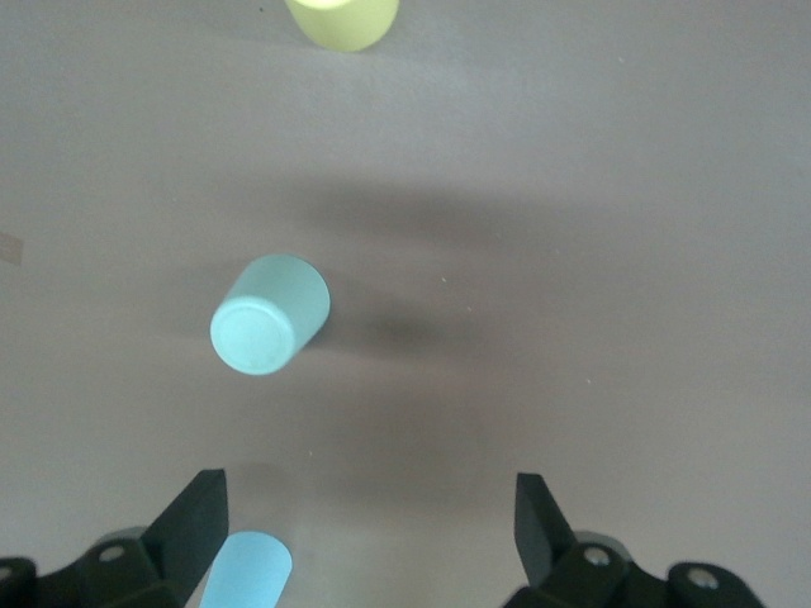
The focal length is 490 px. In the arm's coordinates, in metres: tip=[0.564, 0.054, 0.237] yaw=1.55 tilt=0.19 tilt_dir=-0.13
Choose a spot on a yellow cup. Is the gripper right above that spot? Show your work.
Yellow cup: at (347, 25)
Where the gripper would land: (398, 288)
Error right in the picture ≈ -0.027 m
Error up in the picture ≈ 0.177 m
Picture right, in the arm's axes = (cos(yaw), sin(yaw)) = (cos(1.55), sin(1.55)) = (0.021, 1.000)
Picture up, in the arm's axes = (-sin(yaw), cos(yaw)) = (-1.000, 0.021)
Move = error right * picture right + error up * picture up = -0.027 * (0.021, 1.000) + 0.177 * (-1.000, 0.021) = (-0.178, -0.023) m
Goal = tip + move = (0.564, 0.054) + (-0.178, -0.023) = (0.386, 0.031) m
Length of the move = sqrt((-0.178)^2 + (-0.023)^2) = 0.179 m
Lined up (within 0.02 m)? 0.179 >= 0.02, so no
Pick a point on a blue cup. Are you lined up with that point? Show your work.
Blue cup: at (274, 309)
Where the gripper would land: (398, 288)
Error right in the picture ≈ -0.077 m
Error up in the picture ≈ 0.009 m, after correcting for the viewing angle (in raw pixels, the point is below the landing spot)
Picture right, in the arm's axes = (cos(yaw), sin(yaw)) = (cos(1.55), sin(1.55)) = (0.021, 1.000)
Picture up, in the arm's axes = (-sin(yaw), cos(yaw)) = (-1.000, 0.021)
Move = error right * picture right + error up * picture up = -0.077 * (0.021, 1.000) + 0.009 * (-1.000, 0.021) = (-0.011, -0.077) m
Goal = tip + move = (0.564, 0.054) + (-0.011, -0.077) = (0.553, -0.023) m
Length of the move = sqrt((-0.011)^2 + (-0.077)^2) = 0.078 m
Lined up (within 0.02 m)? 0.078 >= 0.02, so no
